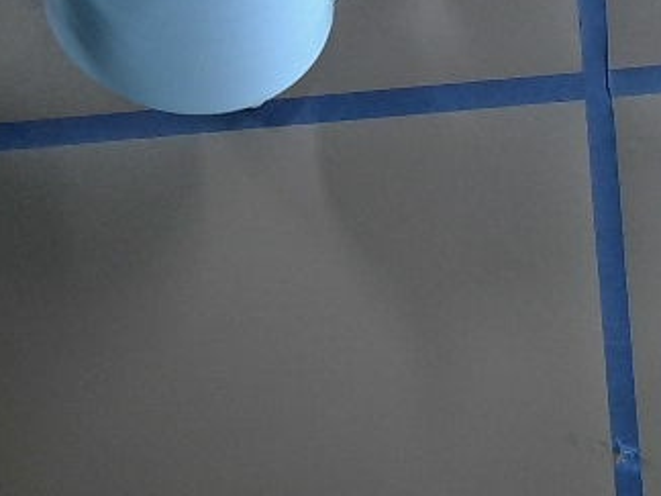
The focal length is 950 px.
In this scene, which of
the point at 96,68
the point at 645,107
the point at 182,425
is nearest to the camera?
the point at 96,68

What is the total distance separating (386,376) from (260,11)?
15.8 centimetres

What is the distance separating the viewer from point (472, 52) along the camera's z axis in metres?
0.334

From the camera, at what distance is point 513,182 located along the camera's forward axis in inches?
13.12

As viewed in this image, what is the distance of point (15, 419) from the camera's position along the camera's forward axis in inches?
14.00

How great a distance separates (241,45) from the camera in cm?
23.1

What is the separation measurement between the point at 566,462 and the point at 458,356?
0.179 ft

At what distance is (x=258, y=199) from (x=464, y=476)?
124 mm

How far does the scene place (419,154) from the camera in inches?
13.27

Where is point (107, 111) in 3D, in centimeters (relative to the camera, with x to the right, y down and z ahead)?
(-7.9, -4.9, 35.1)

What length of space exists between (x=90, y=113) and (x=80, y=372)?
93 millimetres

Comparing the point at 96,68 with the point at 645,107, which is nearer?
the point at 96,68

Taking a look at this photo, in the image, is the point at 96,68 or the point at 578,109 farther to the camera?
the point at 578,109

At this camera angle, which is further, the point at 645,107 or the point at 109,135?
the point at 109,135

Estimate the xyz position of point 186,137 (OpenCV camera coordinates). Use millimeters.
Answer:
(-51, -39, 347)

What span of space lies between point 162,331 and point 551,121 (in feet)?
0.519

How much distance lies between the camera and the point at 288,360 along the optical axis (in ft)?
1.128

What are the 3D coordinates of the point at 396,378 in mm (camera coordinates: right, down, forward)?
(24, 47, 339)

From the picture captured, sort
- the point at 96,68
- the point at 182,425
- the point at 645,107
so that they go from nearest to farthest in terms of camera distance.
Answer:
the point at 96,68
the point at 645,107
the point at 182,425

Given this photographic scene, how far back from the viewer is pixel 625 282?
329 mm

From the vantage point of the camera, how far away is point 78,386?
1.157 feet

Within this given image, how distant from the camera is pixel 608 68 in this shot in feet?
1.077

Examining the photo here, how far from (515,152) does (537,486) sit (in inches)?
4.73
